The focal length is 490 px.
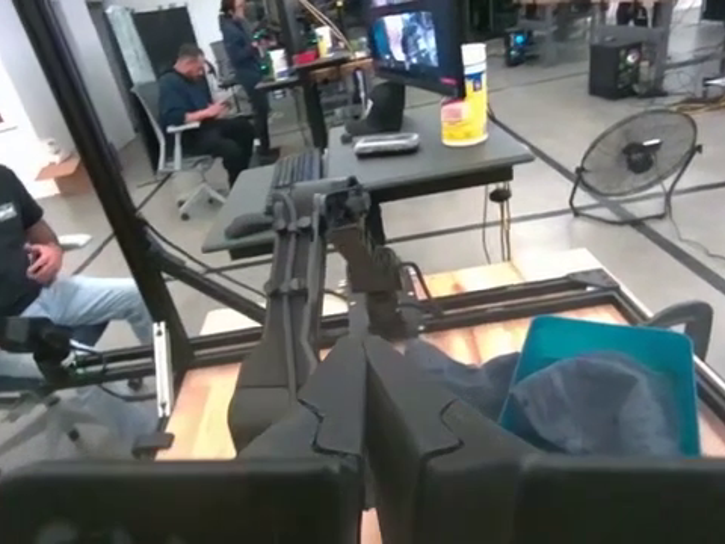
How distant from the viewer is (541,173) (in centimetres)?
365.4

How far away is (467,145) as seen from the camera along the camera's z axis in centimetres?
119.2

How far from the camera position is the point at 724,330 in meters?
1.992

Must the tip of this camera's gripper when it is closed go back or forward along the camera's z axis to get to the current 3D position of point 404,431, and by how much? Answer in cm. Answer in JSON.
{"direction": "back", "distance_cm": 3.8}

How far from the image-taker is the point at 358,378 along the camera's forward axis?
8.2 cm

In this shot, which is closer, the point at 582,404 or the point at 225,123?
the point at 582,404

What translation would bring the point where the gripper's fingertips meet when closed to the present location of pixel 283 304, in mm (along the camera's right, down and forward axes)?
(-66, 8, 287)

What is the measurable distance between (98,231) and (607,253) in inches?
143.12

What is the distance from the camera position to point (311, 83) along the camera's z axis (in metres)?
3.345

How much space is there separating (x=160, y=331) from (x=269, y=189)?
2.212ft

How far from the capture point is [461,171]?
1.092 m

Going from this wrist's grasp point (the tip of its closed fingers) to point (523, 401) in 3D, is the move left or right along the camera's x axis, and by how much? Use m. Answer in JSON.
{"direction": "right", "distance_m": 0.190}

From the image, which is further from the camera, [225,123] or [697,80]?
[697,80]

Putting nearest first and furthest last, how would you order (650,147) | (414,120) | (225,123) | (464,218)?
(414,120), (650,147), (464,218), (225,123)

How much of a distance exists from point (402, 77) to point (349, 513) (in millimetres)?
1332

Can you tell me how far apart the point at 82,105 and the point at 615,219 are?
2880 millimetres

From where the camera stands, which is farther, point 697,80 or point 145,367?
point 697,80

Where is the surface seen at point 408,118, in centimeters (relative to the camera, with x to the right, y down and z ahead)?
(13.4, -45.7, 147.4)

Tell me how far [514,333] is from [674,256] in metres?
2.100

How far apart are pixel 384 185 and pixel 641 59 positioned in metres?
4.826

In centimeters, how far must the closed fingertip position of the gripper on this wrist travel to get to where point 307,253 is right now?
31.5

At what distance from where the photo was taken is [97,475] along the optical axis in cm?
3.2

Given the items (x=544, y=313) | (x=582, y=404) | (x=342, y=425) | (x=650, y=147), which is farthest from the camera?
(x=650, y=147)

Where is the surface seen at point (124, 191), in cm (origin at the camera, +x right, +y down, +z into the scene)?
(-35.2, -12.0, 69.2)

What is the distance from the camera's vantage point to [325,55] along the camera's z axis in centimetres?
346.0

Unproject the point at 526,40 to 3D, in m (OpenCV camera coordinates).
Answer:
(2.006, -2.862, 6.213)

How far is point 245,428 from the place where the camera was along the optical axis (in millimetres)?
339
